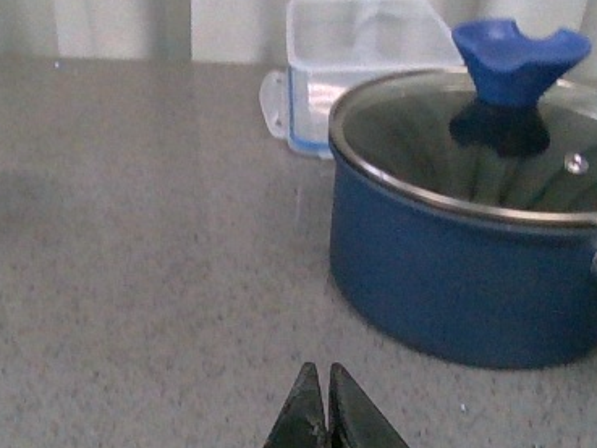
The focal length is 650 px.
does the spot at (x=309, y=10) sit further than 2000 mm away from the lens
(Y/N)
N.
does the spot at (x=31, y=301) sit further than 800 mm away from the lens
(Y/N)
N.
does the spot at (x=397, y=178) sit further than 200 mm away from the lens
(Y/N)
Y.
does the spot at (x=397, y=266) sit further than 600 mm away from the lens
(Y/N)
N.
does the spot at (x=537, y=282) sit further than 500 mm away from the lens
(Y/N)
N.
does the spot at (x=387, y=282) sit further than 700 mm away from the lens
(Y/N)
N.
